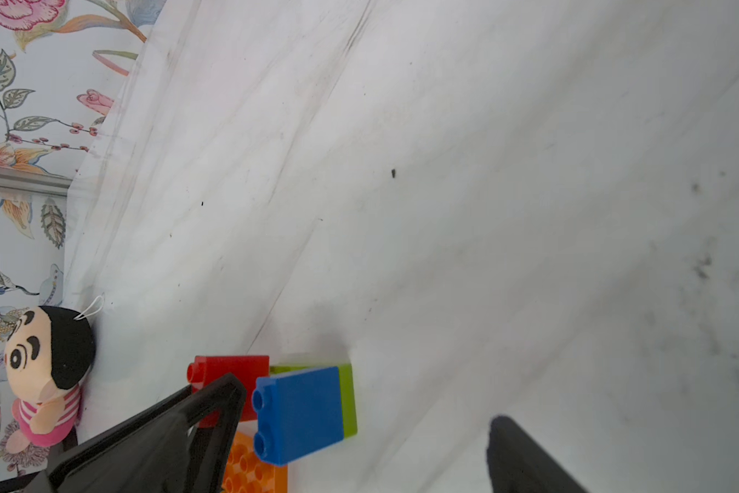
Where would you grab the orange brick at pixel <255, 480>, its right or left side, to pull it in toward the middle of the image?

right

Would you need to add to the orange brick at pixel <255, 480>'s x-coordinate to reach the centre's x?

yes

